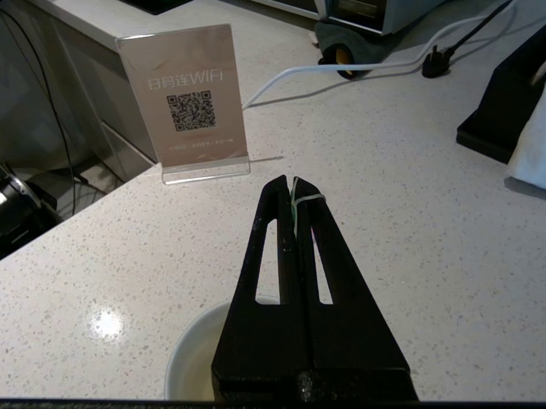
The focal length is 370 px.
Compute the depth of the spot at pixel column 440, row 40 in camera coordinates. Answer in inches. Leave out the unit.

21.4

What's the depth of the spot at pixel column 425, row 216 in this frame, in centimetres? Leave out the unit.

36.5

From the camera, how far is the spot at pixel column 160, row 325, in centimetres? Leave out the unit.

30.2

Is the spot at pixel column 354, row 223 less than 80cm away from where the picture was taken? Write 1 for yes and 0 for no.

1

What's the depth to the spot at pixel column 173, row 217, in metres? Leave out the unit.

0.379

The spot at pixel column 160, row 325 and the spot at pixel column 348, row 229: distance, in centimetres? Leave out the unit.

19.2

